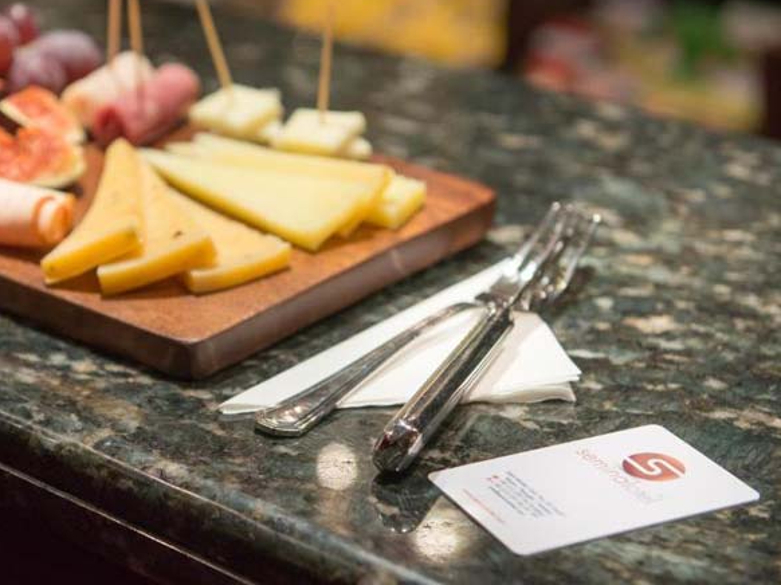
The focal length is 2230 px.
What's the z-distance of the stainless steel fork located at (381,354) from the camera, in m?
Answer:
0.775m or so.
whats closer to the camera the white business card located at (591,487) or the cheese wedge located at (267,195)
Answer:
The nearer one is the white business card.
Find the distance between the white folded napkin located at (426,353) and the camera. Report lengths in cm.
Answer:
78.9cm.
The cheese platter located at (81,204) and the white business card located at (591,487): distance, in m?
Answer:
Straight line: 0.259m.
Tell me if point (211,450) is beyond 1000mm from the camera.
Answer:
No
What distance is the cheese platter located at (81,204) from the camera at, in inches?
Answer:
34.8in or so.
